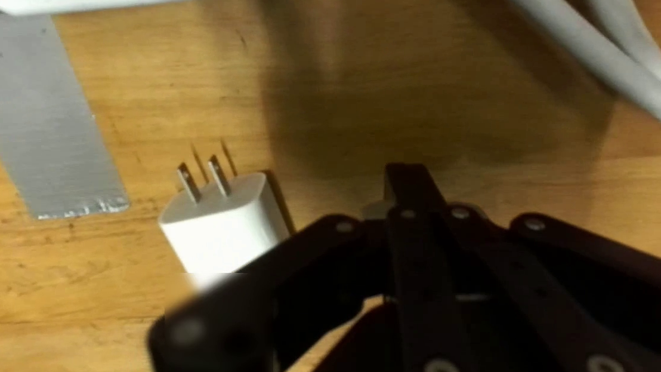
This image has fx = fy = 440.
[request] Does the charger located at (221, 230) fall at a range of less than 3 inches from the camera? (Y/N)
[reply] N
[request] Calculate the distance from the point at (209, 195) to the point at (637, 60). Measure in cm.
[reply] Looks like 16.0 centimetres.
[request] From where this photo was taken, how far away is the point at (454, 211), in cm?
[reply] I'd estimate 12.0 centimetres.
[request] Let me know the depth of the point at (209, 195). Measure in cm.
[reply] 18.1 centimetres from the camera.
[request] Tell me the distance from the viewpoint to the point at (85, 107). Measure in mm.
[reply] Its depth is about 174 millimetres.
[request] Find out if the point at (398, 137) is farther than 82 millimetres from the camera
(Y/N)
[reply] Y
